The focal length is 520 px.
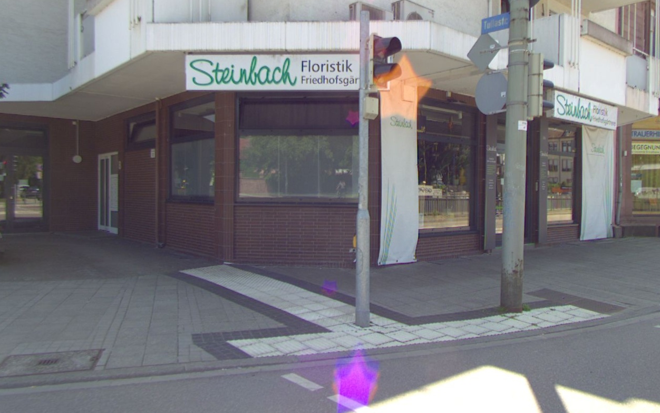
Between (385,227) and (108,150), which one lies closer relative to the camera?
(385,227)

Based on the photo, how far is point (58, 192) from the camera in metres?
15.1

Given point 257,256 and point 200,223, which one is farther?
point 200,223

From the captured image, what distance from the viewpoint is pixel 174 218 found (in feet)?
37.2

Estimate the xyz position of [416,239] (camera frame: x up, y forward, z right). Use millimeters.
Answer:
(-601, 9832, 1623)

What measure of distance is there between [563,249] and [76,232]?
12.8m

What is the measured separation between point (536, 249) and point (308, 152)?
6.05 metres

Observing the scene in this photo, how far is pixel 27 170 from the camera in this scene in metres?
17.5

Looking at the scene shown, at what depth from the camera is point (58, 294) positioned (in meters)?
7.10

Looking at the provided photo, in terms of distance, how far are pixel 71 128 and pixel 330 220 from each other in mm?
9762

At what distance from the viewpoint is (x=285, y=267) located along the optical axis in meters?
9.11

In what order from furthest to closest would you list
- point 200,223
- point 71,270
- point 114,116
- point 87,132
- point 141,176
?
1. point 87,132
2. point 114,116
3. point 141,176
4. point 200,223
5. point 71,270

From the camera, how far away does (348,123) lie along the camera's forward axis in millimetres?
10209

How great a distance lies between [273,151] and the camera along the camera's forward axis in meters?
9.75

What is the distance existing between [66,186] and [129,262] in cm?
710

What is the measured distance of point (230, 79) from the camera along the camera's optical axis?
7.65m

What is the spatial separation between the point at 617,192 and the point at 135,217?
1398cm

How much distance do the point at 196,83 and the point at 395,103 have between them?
11.7 feet

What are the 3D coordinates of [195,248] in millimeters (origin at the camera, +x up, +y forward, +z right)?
(-808, 10628, -2707)

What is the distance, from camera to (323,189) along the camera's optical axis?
9.56 meters

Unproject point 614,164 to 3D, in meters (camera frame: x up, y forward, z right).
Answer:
(1.23, 15.63, 8.58)

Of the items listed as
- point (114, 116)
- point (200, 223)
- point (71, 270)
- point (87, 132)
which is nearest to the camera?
point (71, 270)

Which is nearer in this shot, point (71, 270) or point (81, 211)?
point (71, 270)
